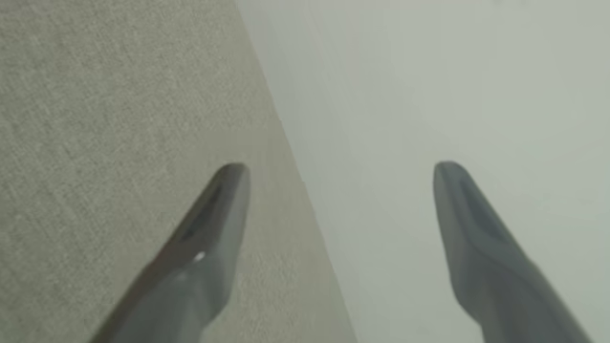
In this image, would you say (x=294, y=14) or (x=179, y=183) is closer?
(x=179, y=183)

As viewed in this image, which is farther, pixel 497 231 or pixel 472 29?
pixel 472 29

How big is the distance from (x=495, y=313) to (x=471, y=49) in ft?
1.810

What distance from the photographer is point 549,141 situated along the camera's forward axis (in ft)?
1.970

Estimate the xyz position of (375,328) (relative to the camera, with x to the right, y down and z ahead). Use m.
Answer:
(0.121, 0.271, 0.813)

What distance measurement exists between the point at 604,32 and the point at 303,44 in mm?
375

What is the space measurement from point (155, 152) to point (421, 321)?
665mm

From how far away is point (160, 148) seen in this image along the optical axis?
0.249 meters

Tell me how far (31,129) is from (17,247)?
43 mm

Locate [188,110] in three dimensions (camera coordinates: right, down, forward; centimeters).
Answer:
(-6.8, -3.6, 28.1)

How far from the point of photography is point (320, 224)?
2.384ft

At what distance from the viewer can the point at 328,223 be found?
0.722m

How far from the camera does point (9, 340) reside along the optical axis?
16.2cm

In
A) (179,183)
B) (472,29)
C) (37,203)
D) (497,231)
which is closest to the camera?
(497,231)

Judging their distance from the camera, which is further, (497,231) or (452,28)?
(452,28)

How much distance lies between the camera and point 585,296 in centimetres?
71.0

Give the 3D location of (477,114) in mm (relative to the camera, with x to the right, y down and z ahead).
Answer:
(229, -76, 600)

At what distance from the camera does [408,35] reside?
56.8 cm

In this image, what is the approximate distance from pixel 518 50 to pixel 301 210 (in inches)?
13.78

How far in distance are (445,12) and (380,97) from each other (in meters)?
0.136

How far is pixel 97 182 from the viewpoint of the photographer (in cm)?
20.5

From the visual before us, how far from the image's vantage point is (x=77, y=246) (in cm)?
19.2

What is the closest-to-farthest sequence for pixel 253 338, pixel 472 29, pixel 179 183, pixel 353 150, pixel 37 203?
pixel 37 203, pixel 179 183, pixel 253 338, pixel 472 29, pixel 353 150
